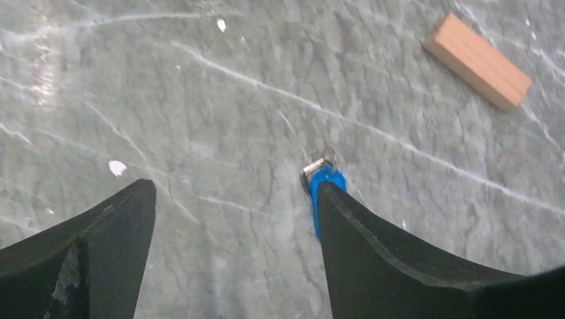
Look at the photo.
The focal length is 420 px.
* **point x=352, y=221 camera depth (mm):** 106
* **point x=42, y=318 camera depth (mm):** 69
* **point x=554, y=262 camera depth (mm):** 310
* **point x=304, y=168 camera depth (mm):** 263
